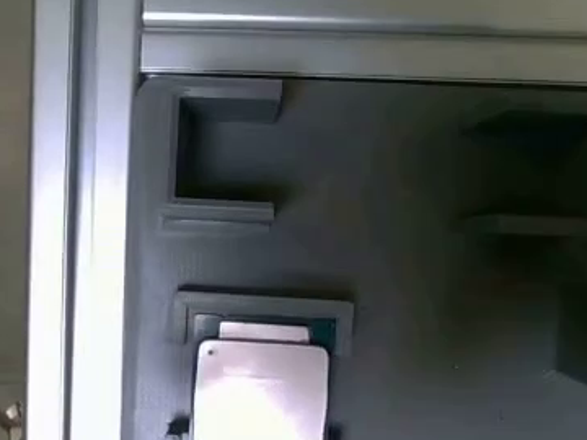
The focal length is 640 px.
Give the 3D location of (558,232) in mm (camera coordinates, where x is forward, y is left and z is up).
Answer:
(182, -70, -4)

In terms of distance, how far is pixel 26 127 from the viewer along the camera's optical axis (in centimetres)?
96.5

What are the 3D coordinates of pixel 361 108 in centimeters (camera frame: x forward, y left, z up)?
(21.4, -2.1, 3.5)

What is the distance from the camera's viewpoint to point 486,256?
8.49 inches

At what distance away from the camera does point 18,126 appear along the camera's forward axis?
96.1cm

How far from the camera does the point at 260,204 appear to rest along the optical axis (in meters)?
0.174

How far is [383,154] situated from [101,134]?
0.305 feet

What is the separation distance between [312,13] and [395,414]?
13.4 cm

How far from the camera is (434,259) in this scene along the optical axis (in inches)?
8.44

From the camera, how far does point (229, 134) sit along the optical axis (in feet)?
0.690

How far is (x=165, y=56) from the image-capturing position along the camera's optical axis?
216 millimetres

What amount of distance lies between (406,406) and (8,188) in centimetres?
88.7

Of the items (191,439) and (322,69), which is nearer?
(191,439)

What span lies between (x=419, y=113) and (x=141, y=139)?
0.090 meters

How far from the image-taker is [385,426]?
0.213 m

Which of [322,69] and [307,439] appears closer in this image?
[307,439]

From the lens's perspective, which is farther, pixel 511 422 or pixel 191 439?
pixel 511 422

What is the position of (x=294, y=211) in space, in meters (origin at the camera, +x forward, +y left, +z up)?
(0.211, 0.000, 0.003)

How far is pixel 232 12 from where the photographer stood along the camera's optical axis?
0.218m

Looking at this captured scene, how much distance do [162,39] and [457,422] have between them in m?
0.160

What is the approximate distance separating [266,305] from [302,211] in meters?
0.033
